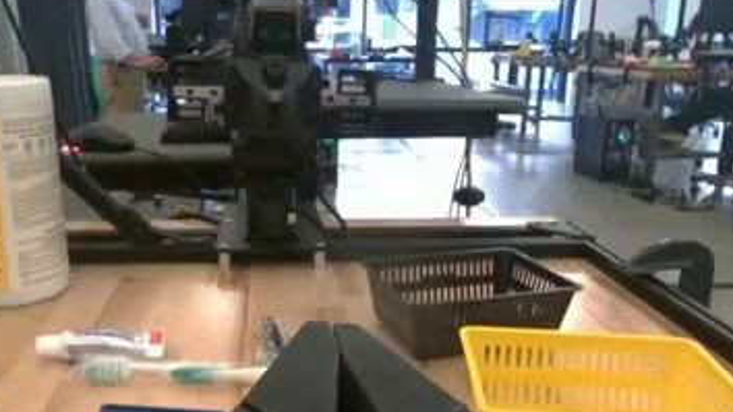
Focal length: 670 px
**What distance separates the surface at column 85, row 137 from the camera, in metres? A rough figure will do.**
1.07 m

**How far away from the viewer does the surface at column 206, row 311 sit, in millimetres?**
614 mm

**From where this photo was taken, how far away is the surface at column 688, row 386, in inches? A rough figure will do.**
18 in

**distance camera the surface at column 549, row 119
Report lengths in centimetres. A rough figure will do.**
538 cm

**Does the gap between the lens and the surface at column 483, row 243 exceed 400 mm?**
Yes

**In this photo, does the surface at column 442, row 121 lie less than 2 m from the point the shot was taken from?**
Yes

